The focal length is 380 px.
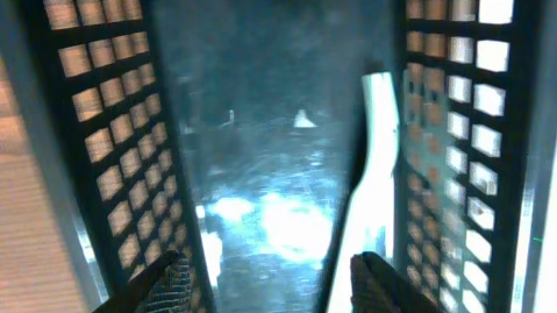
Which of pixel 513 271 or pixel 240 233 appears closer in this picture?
pixel 513 271

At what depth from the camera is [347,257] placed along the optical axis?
0.675 ft

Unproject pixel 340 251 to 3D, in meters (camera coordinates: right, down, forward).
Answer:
(0.033, 0.051, 0.206)

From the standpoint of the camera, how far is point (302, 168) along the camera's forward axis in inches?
7.34

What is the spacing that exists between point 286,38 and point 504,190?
3.96 inches

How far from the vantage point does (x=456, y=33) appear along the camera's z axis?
122 mm

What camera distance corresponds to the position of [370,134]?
0.18 m

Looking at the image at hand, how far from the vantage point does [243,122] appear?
0.578ft

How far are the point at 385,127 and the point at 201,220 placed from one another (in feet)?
0.33

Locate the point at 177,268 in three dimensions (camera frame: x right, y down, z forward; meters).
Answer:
(-0.024, 0.026, 0.089)

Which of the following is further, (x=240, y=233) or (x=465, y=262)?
(x=240, y=233)

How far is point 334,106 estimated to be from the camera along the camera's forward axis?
175mm

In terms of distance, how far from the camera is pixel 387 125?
175mm

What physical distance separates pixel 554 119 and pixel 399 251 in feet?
0.39

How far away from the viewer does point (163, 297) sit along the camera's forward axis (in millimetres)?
77

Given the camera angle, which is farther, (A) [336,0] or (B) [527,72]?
(A) [336,0]

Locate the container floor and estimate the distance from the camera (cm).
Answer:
(261, 69), 16.7 cm

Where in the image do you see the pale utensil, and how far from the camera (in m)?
(372,184), 0.188 m
